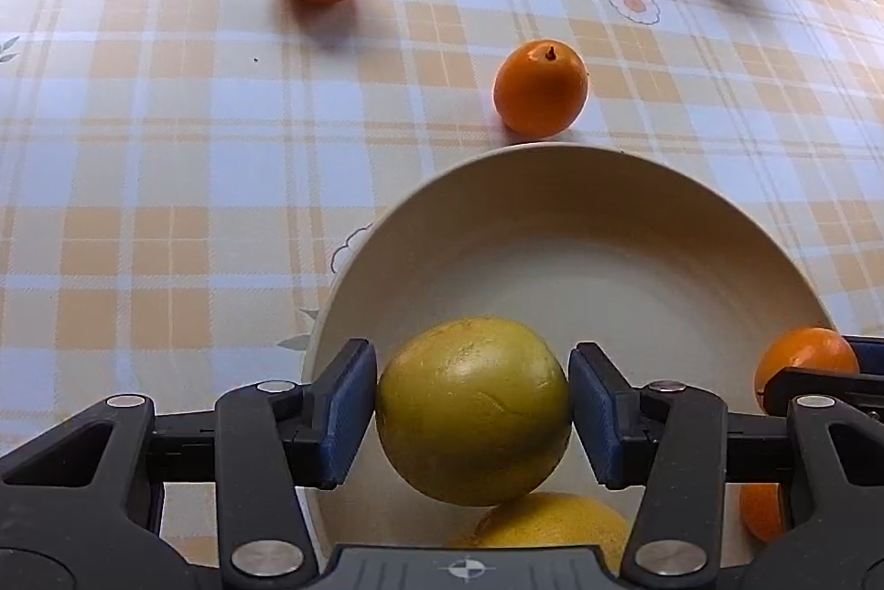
Does the orange at (539,89) measure narrower than 80 millimeters? Write 1 for yes and 0 for no. 1
Does moving the orange at (539,89) to where the dimpled yellow citrus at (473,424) is mean moving it farther from the camera or closer to the camera? Closer
Considering the location of the plate at (575,242), what displacement along the camera's left/right, up/down and forward/back would the orange at (539,89) need to reach it? Right: 12 millimeters, then down: 55 millimeters, then back: 4 millimeters
In the frame, which way do you look from the dimpled yellow citrus to find the plate at (575,242): down or up? Up
